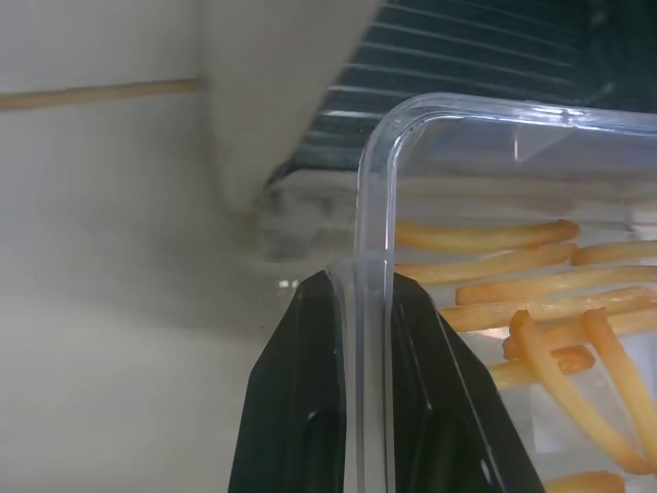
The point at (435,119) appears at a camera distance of 93 millimeters.
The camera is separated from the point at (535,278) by 124 millimeters.
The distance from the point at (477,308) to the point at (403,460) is 70 millimeters.
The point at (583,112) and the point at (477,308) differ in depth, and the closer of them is the point at (583,112).
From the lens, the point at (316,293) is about 80 millimeters away.
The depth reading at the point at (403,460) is 64 millimeters.
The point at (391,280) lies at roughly 82 millimeters from the camera.
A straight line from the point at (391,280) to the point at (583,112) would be 68 millimeters long.
